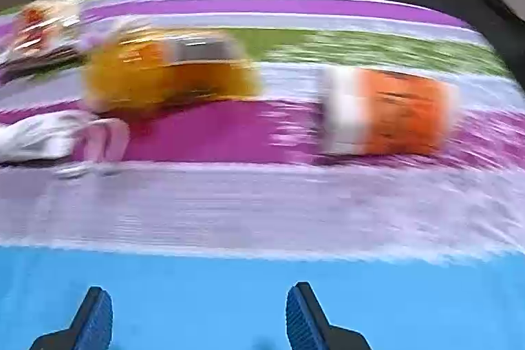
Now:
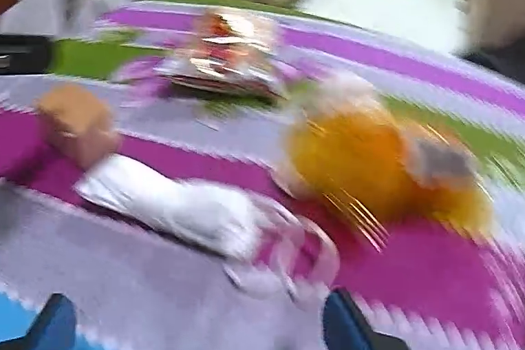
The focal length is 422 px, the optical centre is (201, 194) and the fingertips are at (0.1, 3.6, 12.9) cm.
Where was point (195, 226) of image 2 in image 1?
[23, 146]
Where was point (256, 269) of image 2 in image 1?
[75, 163]
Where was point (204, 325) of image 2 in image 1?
[43, 208]
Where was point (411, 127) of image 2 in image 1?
[174, 35]
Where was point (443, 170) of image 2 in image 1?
[201, 55]
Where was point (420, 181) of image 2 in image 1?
[177, 68]
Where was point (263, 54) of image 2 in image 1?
[67, 26]
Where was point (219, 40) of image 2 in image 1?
[32, 28]
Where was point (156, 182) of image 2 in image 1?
out of view
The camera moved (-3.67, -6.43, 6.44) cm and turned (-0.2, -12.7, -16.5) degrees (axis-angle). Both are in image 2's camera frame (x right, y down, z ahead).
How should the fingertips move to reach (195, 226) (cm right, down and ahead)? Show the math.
In image 1: (23, 146)
Lens distortion: large, but it has little effect on this depth
With the camera's turn undone = (23, 146) rotated by (0.2, 12.7, 16.5) degrees = (143, 115)
Shift in y = 115 - 226 = -111 px
Pixels from centre = 115 - 194 = -79 px
Depth = (focal length · move down - pixels from centre · move ahead) / shift = (422 · (-6.43) - (-79) · 6.44) / (-111) = (-2713.46 - (-508.76)) / (-111) = -2204.7 / (-111) = 19.9 cm
Right of the camera = (x - centre x) · depth / focal length = (195 - 201) · 19.9 / 422 = -0.3 cm
Down from the camera = (y - centre y) · depth / focal length = (226 - 194) · 19.9 / 422 = 1.5 cm
From the fingertips = (right, down, depth) - fingertips = (-0.3, 1.5, 19.9) - (0.1, 3.6, 12.9) = (-0.4, -2.1, 7.0) cm
Between the fingers? no
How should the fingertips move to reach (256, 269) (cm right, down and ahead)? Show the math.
In image 1: (75, 163)
Lens distortion: small
With the camera's turn undone = (75, 163) rotated by (0.2, 12.7, 16.5) degrees = (184, 143)
Shift in y = 143 - 269 = -126 px
Pixels from centre = 143 - 194 = -51 px
Depth = (focal length · move down - pixels from centre · move ahead) / shift = (422 · (-6.43) - (-51) · 6.44) / (-126) = (-2713.46 - (-328.44)) / (-126) = -2385.02 / (-126) = 18.9 cm
Right of the camera = (x - centre x) · depth / focal length = (256 - 201) · 18.9 / 422 = 2.5 cm
Down from the camera = (y - centre y) · depth / focal length = (269 - 194) · 18.9 / 422 = 3.4 cm
From the fingertips = (right, down, depth) - fingertips = (2.5, 3.4, 18.9) - (0.1, 3.6, 12.9) = (2.4, -0.2, 6.0) cm
Between the fingers? no
